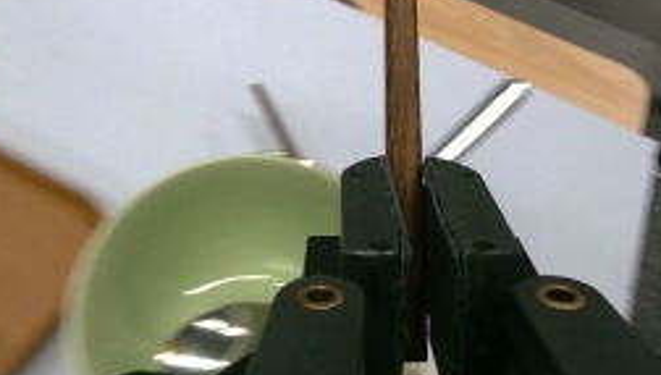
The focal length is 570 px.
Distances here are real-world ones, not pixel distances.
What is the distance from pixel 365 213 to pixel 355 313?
22 mm

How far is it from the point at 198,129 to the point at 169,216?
0.351 ft

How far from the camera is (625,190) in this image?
337 mm

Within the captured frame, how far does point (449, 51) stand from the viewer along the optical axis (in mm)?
393

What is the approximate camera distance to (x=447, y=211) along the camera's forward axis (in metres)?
0.088

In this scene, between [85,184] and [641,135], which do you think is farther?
[641,135]

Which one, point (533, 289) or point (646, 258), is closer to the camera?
point (533, 289)

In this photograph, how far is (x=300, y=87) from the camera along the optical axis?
0.355 meters

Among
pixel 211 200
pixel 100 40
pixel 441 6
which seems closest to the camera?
pixel 211 200

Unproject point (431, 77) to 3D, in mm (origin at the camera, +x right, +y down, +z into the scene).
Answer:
(68, -74, 376)

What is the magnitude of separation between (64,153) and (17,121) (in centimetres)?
3.5

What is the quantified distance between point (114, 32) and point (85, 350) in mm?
239

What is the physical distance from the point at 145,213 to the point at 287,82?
0.161 meters

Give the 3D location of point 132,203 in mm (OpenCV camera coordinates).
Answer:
(-73, 6, 216)

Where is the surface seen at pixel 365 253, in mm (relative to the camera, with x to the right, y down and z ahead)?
(5, 9, 77)

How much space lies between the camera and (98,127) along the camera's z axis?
1.046ft

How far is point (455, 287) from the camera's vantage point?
0.078 metres

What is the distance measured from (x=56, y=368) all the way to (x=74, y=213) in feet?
0.242

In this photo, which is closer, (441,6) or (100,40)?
(100,40)

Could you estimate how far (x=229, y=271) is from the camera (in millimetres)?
256

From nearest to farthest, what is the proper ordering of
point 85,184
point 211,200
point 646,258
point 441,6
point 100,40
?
1. point 211,200
2. point 85,184
3. point 100,40
4. point 441,6
5. point 646,258

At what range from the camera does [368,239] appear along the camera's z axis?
0.260ft

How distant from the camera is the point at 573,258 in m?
0.304
